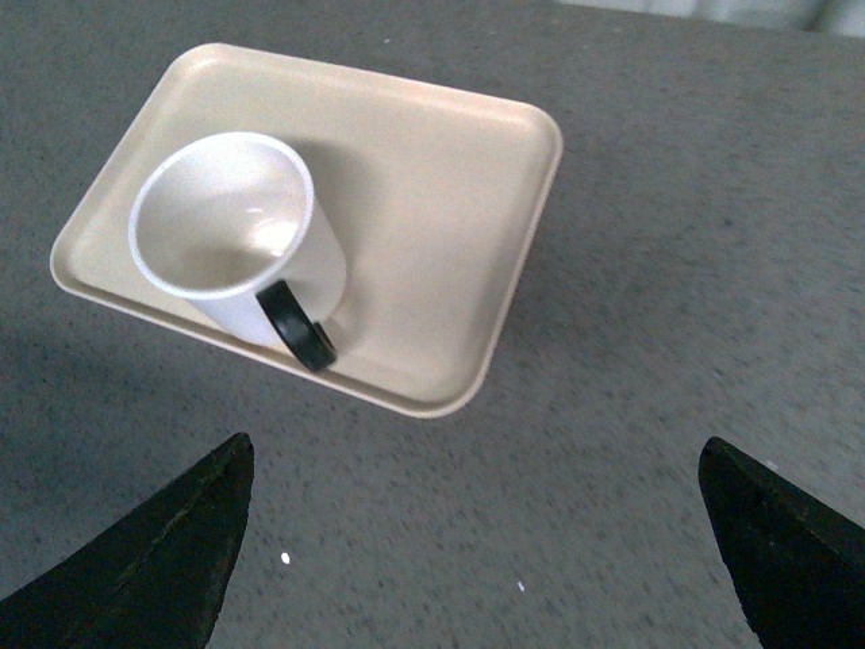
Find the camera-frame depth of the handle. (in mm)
About 259 mm from the camera.

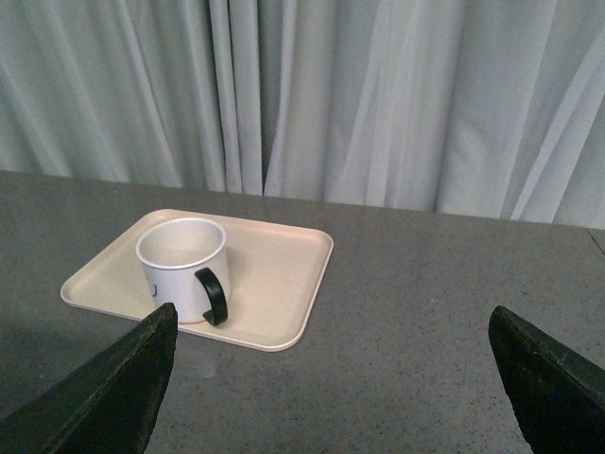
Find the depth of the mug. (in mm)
About 458 mm from the camera.

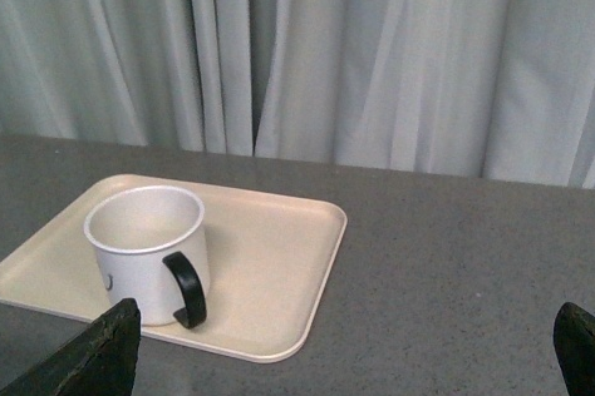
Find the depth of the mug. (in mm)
About 460 mm from the camera.

